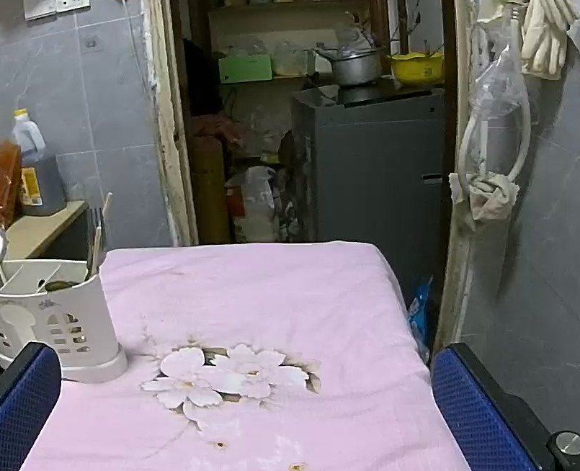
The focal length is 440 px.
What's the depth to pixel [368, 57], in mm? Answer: Pixel [368, 57] has a depth from the camera of 1527 mm.
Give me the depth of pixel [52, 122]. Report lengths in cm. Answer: The z-distance from the camera to pixel [52, 122] is 92.0 cm.
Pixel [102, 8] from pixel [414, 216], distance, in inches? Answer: Measured point to point, pixel [102, 8] and pixel [414, 216] are 45.0 in apart.
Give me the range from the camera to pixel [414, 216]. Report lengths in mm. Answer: Looking through the camera, pixel [414, 216] is about 1473 mm away.
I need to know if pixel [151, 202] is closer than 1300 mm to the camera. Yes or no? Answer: yes
